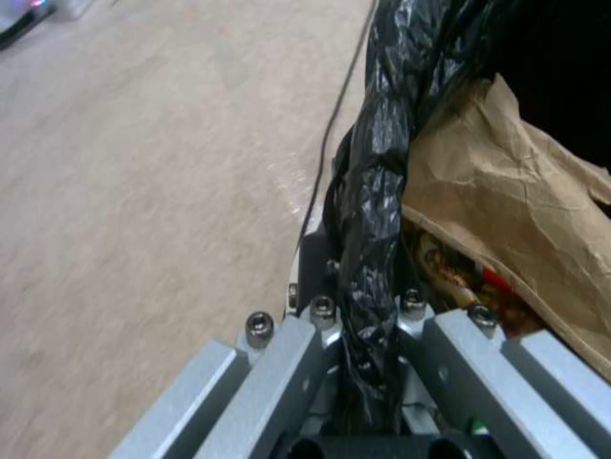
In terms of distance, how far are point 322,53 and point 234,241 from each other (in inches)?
11.38

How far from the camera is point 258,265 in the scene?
0.415m

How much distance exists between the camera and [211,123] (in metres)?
0.507

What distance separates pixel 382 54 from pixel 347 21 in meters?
0.470

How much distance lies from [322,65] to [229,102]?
0.163 meters

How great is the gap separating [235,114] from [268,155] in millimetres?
87

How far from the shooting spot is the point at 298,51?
21.11 inches

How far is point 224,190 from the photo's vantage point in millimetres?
461

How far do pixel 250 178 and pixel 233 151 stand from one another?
4.7 centimetres

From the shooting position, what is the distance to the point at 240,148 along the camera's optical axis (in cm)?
48.4

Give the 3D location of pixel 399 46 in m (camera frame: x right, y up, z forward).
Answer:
(0.037, 0.054, 0.120)

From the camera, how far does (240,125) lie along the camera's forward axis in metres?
0.501

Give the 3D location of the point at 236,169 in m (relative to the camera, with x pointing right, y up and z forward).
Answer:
(-0.103, 0.071, 0.472)

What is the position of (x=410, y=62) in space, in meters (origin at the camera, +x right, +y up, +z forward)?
(0.042, 0.050, 0.121)

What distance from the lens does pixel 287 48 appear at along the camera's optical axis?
53.9 centimetres

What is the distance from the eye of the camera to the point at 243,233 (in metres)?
0.434

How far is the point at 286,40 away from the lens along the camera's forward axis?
1.796ft
